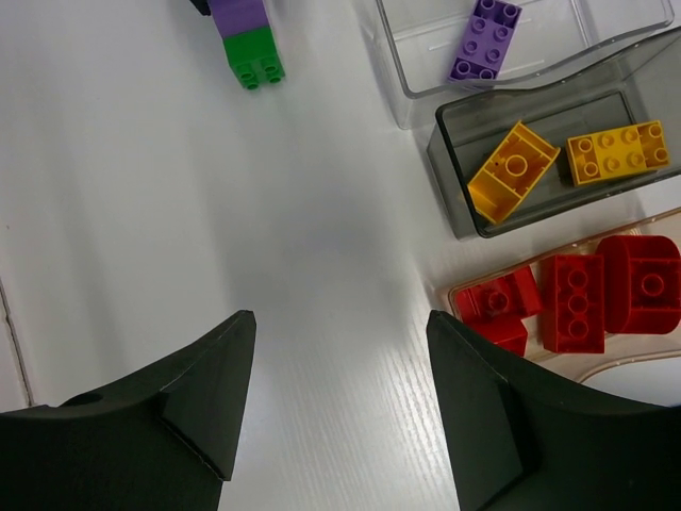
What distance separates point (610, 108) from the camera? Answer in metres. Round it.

around 0.30 metres

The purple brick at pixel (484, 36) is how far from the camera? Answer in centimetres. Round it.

around 28 centimetres

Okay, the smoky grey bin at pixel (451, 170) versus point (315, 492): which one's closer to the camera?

the smoky grey bin at pixel (451, 170)

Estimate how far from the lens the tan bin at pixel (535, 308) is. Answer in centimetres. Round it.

around 27 centimetres

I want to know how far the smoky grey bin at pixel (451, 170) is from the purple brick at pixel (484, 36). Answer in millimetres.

around 111 millimetres

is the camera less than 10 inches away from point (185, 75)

no

